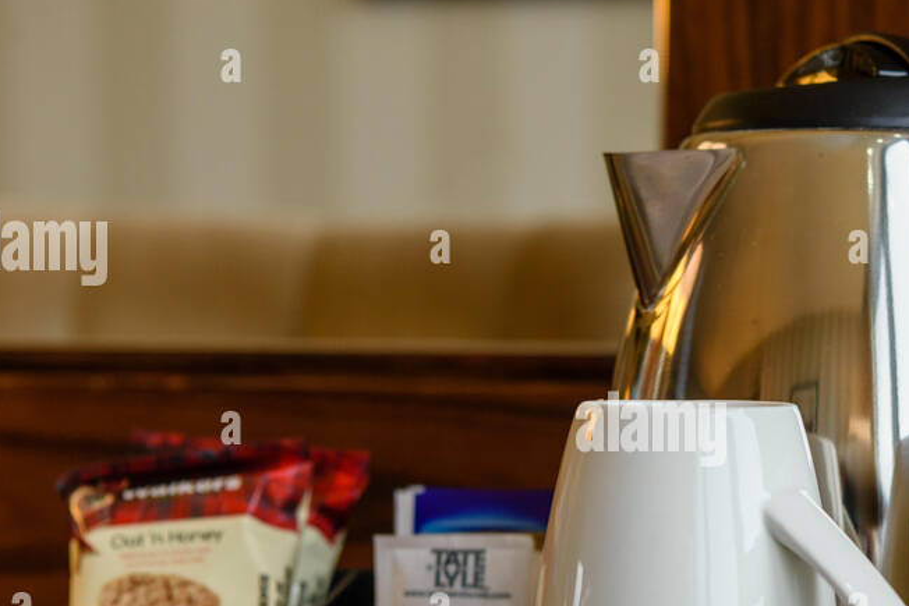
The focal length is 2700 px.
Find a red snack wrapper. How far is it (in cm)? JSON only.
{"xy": [186, 544], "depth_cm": 90.8}
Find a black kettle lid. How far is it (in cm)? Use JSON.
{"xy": [867, 94], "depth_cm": 79.6}
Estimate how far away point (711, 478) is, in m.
0.672
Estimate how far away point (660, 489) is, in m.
0.673
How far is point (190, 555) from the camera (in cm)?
90.7
